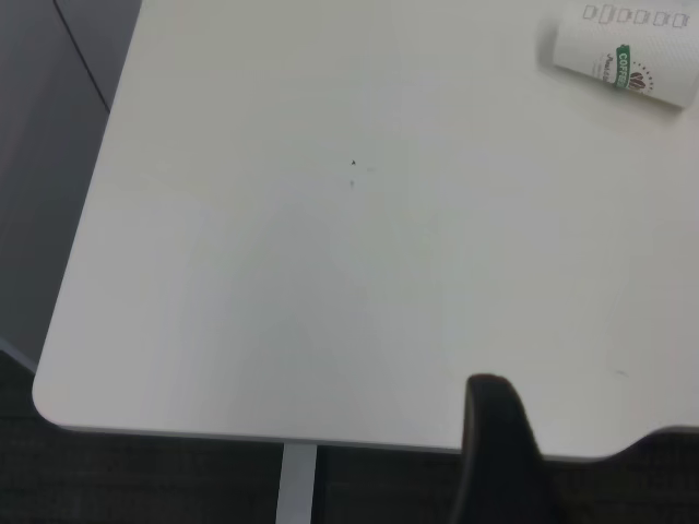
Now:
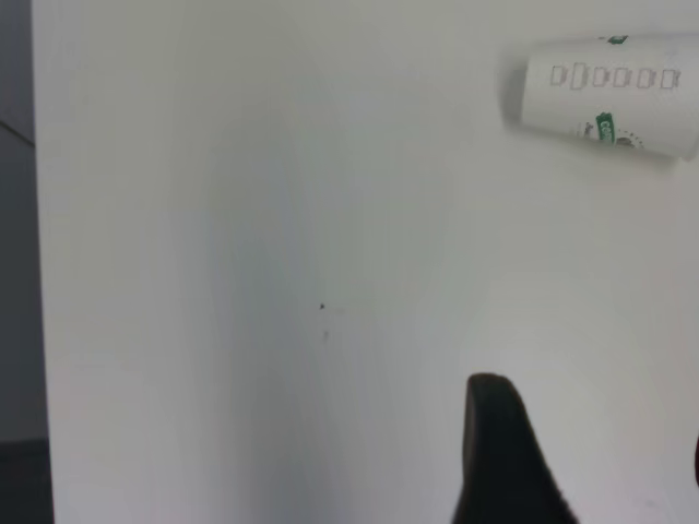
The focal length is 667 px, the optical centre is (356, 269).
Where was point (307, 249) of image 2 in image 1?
[344, 120]
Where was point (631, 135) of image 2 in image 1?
[643, 69]
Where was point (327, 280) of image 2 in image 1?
[355, 146]
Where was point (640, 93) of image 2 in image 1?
[655, 29]
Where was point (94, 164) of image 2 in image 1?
[180, 23]
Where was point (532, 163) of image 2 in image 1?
[553, 98]
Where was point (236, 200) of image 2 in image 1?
[293, 73]
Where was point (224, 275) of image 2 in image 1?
[266, 124]
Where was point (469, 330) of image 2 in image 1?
[471, 208]
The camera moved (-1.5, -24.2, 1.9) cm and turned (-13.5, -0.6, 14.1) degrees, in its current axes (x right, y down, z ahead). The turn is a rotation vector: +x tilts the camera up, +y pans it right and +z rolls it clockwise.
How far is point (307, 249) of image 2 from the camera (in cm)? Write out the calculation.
In image 1: (344, 120)
Lens distortion: small
Corrected for the turn = (344, 120) rotated by (13.5, 0.6, -14.1) degrees = (291, -48)
Shift in y = -48 − 249 = -297 px
Pixels from centre = -48 − 269 = -317 px
Depth = (focal length × move down − pixels from centre × move ahead) / shift = (667 × (-24.2) − (-317) × 1.9) / (-297) = (-16141.4 − (-602.3)) / (-297) = -15539.1 / (-297) = 52.3 cm
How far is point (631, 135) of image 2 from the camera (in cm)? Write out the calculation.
In image 1: (643, 69)
Lens distortion: small
Corrected for the turn = (643, 69) rotated by (13.5, 0.6, -14.1) degrees = (601, -196)
Shift in y = -196 − 135 = -331 px
Pixels from centre = -196 − 269 = -465 px
Depth = (focal length × move down − pixels from centre × move ahead) / shift = (667 × (-24.2) − (-465) × 1.9) / (-331) = (-16141.4 − (-883.5)) / (-331) = -15257.9 / (-331) = 46.1 cm
